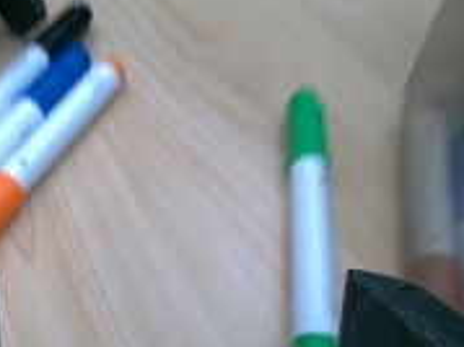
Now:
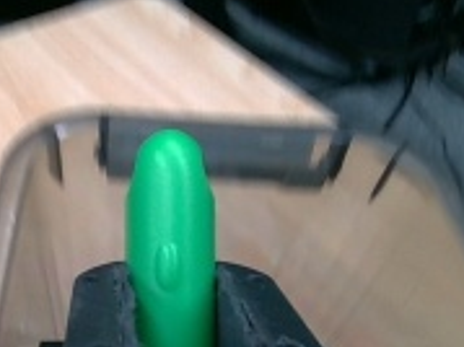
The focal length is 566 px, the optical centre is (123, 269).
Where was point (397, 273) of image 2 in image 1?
out of view
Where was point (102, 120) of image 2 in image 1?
out of view
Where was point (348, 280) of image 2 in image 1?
out of view
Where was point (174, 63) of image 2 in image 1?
out of view
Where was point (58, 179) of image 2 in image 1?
out of view
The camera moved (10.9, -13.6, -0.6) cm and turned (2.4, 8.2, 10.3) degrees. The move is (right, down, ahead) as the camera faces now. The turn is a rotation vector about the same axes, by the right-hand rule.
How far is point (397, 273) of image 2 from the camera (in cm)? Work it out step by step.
Match in image 1: out of view, so can't triangulate
Depth ~ 22.3 cm
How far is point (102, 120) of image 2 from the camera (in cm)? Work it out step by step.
Match in image 1: out of view, so can't triangulate
Depth ~ 21.4 cm
